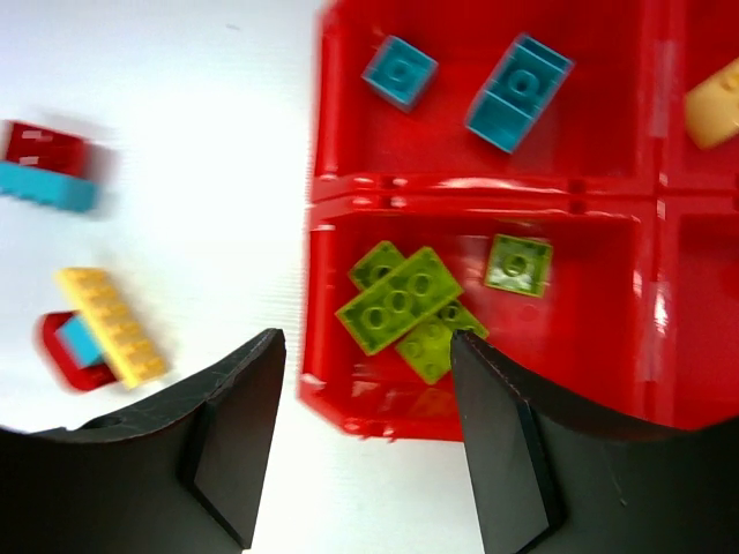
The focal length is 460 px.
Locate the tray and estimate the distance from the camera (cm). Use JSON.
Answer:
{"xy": [485, 194], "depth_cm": 21.5}

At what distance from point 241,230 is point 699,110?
287mm

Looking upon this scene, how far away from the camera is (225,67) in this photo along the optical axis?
12.59 inches

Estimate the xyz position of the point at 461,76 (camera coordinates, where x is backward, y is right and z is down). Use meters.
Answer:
(-0.290, 0.061, -0.127)

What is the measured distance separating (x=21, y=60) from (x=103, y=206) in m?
0.135

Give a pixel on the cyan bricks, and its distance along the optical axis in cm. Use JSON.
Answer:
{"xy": [519, 76], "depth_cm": 24.8}

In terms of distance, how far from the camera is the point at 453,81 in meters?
0.291

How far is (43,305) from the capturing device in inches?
13.37

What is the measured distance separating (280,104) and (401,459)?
25.4cm

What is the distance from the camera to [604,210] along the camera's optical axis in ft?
0.675

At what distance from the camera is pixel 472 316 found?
0.268m

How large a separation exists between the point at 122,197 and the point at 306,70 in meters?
0.162

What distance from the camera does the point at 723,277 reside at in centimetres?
26.5

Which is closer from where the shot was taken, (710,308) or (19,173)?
(710,308)

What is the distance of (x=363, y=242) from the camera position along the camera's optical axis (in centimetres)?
28.2

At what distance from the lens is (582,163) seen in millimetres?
275

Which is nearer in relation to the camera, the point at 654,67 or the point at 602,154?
the point at 654,67

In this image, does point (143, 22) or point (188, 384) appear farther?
point (143, 22)

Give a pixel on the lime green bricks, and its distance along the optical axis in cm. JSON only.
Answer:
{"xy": [398, 302], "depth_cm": 25.7}

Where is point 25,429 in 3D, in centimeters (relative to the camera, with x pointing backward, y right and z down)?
(-34.3, -25.9, 11.8)
